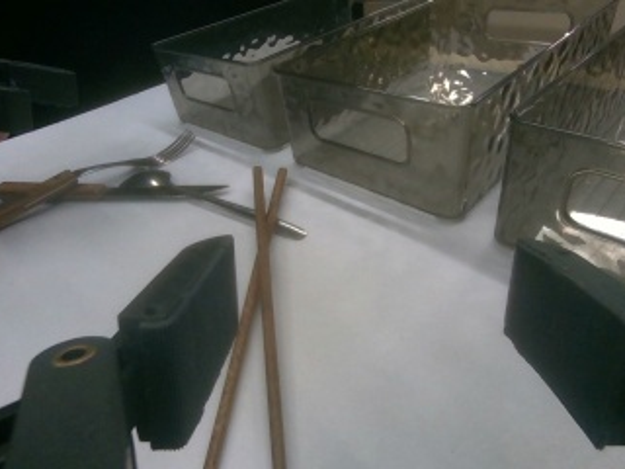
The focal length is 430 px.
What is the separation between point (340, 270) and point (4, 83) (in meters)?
0.256

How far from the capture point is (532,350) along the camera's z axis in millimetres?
88

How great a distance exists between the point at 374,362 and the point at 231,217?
0.154 metres

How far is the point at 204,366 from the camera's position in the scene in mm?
78

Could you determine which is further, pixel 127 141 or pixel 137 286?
pixel 127 141

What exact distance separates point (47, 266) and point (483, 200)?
29.0cm

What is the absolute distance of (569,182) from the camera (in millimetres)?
187

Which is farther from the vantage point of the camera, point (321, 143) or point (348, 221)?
point (321, 143)

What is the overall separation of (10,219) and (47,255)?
6.2cm

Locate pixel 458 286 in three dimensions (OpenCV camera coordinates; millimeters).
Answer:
(77, 28, 222)

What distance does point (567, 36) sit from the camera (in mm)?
277

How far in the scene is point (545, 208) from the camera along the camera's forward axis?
204mm

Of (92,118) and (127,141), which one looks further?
(92,118)

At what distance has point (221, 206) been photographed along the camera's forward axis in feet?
1.015

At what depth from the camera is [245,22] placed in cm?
47.1

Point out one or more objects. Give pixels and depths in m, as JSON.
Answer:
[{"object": "chopsticks", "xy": [262, 294], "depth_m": 0.231}, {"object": "knife", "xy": [90, 194], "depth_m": 0.343}]

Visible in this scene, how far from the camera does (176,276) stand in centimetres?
7.9

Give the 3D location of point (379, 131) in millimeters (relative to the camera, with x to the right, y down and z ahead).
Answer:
(45, -68, 282)
